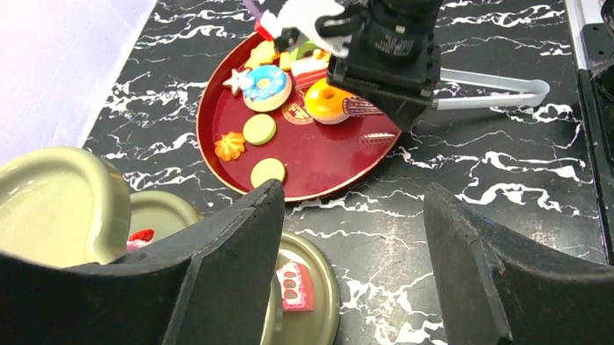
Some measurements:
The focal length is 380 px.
For the yellow donut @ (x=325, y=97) to line up with the gripper, a person would need to move it in this view to the right.
Toward the red plate @ (x=327, y=154), the yellow donut must move in the image in this vertical direction: down.
The correct sideways move for the gripper to line up with the red plate @ (x=327, y=154) is to the left.
